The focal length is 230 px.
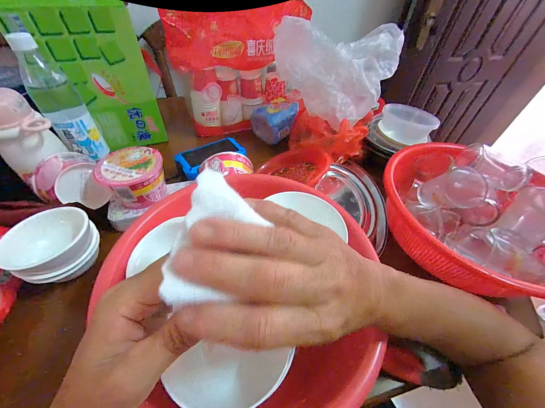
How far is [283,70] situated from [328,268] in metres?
0.469

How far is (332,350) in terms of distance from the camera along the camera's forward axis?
233mm

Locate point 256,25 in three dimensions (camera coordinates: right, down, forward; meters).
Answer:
(-0.033, -0.372, 0.490)

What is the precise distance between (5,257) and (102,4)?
41.8 centimetres

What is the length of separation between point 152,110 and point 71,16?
18.8 cm

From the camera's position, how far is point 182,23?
1.501 ft

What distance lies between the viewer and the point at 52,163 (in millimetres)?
382

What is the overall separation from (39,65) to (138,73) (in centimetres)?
15.6

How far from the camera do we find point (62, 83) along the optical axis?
401mm

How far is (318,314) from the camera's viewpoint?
0.126 metres

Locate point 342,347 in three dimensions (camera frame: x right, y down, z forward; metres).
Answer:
(0.069, 0.142, 0.231)

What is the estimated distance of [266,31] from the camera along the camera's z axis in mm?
504

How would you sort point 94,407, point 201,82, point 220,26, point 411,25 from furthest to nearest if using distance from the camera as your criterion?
1. point 411,25
2. point 201,82
3. point 220,26
4. point 94,407

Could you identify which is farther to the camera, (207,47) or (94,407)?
(207,47)

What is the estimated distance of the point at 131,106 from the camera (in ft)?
1.686

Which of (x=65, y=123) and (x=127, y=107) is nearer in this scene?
(x=65, y=123)

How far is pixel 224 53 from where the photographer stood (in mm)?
503

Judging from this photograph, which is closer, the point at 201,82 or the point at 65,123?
the point at 65,123

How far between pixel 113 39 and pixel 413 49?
102.1 cm

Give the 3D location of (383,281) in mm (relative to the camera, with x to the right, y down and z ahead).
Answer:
(89, 63, 188)

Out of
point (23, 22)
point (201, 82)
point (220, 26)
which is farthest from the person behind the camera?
point (201, 82)

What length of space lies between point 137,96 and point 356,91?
46.0cm

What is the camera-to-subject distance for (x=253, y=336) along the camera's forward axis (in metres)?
0.108
